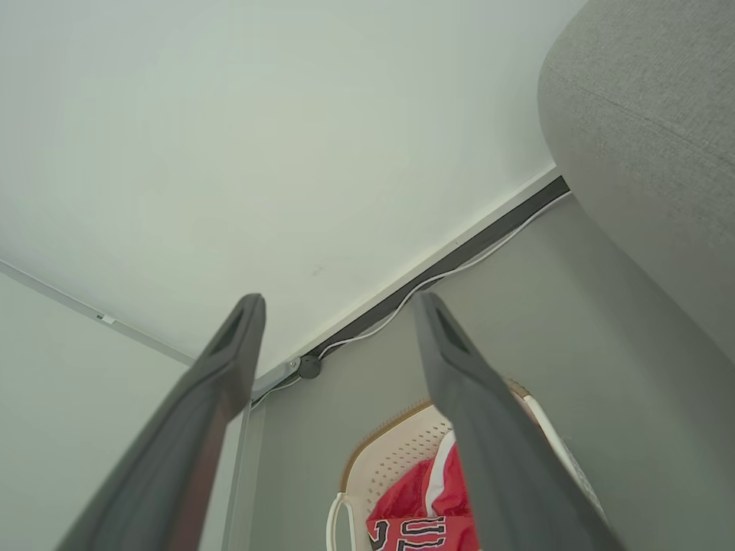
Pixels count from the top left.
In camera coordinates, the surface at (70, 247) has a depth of 0.65 m.
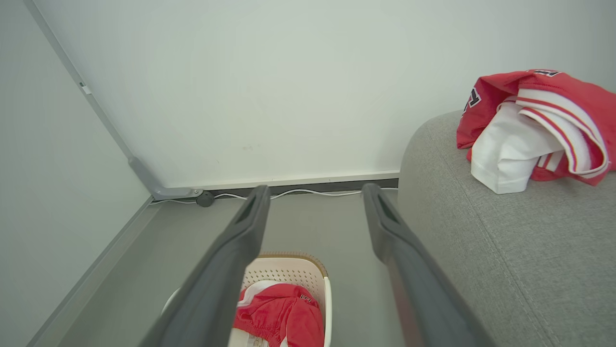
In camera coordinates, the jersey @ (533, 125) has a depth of 0.23 m.
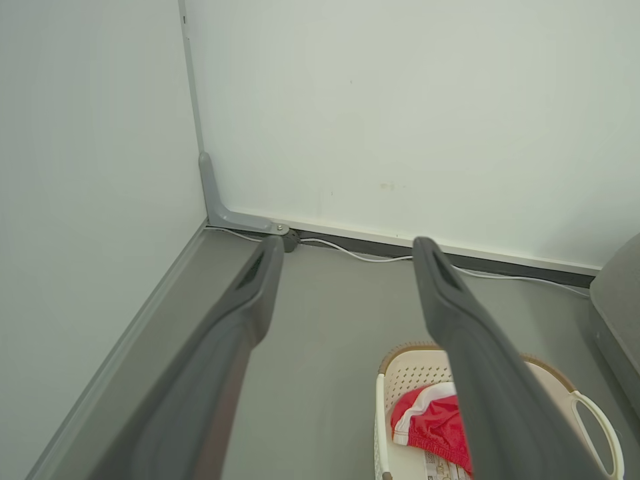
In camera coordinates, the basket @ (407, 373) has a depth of 0.47 m.
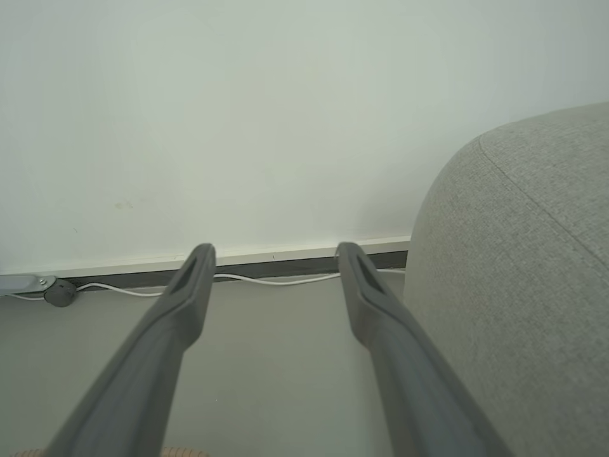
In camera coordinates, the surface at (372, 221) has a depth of 0.52 m.
